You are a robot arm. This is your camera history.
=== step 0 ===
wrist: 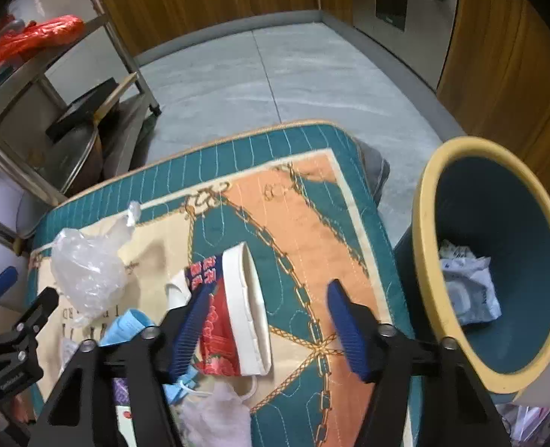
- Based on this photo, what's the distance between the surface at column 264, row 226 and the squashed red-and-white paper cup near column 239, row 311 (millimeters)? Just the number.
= 77
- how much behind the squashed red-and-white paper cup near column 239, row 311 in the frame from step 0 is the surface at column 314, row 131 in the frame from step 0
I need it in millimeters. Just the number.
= 93
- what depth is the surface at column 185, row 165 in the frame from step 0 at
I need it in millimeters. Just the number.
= 234
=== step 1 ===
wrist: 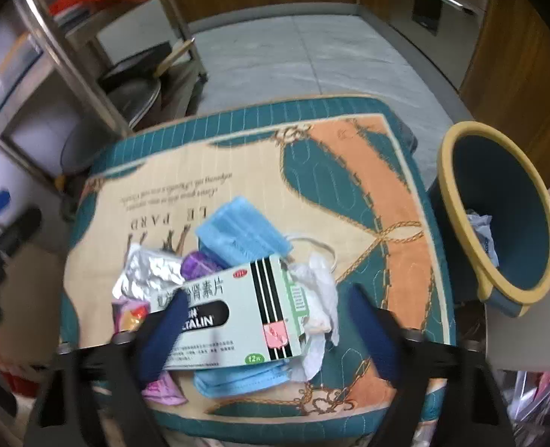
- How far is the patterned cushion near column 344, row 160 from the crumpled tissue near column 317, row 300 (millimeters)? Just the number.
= 164
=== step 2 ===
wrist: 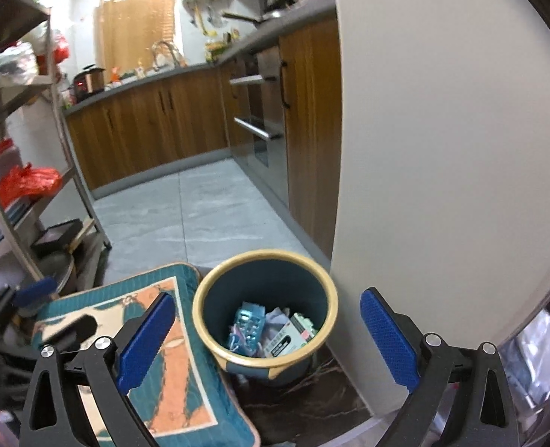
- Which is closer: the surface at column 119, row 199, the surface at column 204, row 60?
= surface at column 119, row 199
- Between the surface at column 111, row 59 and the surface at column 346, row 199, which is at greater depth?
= surface at column 111, row 59
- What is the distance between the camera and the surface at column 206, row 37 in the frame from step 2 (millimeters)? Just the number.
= 1509
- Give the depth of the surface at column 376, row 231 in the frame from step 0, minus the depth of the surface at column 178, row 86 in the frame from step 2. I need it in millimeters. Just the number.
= -1140
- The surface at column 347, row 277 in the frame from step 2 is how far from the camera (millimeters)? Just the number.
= 387
